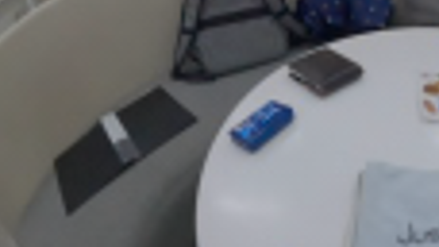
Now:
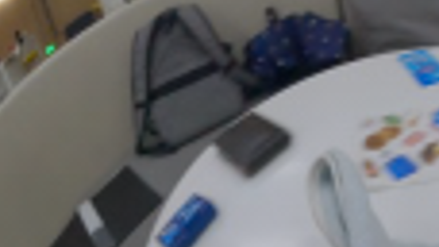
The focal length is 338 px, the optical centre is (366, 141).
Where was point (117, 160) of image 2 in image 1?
[149, 80]
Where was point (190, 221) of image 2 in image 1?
[268, 122]
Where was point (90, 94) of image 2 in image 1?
[137, 12]
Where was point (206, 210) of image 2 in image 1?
[284, 115]
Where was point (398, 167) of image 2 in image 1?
out of view
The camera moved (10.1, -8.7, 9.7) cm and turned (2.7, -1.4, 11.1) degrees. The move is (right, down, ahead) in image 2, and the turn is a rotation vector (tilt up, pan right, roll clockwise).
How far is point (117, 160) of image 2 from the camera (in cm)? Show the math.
Same point in image 1: (149, 80)
Lens distortion: too large to triangulate
Depth by eye: about 100.1 cm
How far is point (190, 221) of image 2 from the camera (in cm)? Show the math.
Same point in image 1: (268, 122)
Lens distortion: too large to triangulate
Depth by eye: about 39.9 cm
